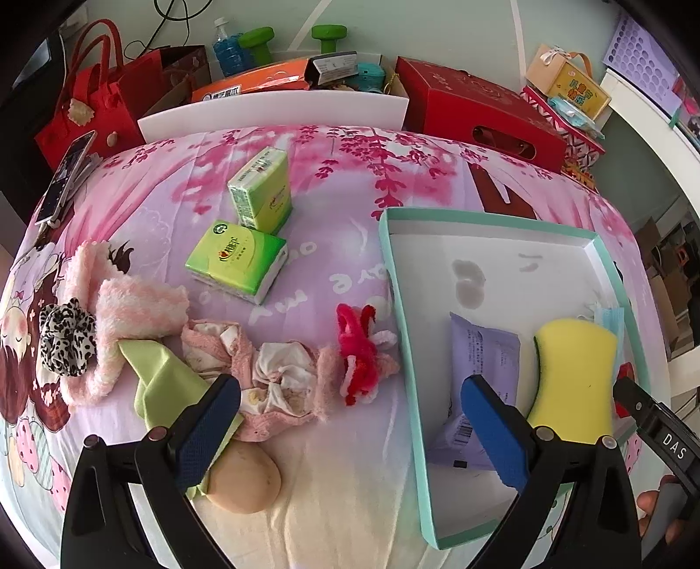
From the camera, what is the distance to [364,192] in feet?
0.78

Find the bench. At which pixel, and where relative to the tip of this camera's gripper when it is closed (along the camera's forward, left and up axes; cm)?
(350,245), offset (7.8, -0.2, 7.8)

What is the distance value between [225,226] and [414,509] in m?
0.24

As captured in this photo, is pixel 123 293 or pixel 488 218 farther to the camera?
pixel 488 218

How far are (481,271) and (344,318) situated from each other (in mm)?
130

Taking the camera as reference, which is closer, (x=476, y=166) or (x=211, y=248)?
(x=211, y=248)

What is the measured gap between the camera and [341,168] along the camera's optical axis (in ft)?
0.82

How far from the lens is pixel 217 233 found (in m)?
0.18

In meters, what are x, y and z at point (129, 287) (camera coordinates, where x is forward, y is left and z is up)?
(0.132, 0.143, 0.009)

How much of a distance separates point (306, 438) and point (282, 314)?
0.08m

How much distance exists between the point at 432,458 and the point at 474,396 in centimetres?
6.7

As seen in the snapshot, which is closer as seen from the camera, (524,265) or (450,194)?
(524,265)

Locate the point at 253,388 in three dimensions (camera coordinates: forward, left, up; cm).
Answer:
(13.3, 5.2, -4.7)

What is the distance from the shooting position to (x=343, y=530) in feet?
0.40

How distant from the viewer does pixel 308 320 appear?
7.04 inches

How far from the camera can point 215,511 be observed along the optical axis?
0.380 ft

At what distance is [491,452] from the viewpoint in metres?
0.07

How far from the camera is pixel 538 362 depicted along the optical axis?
0.18 meters
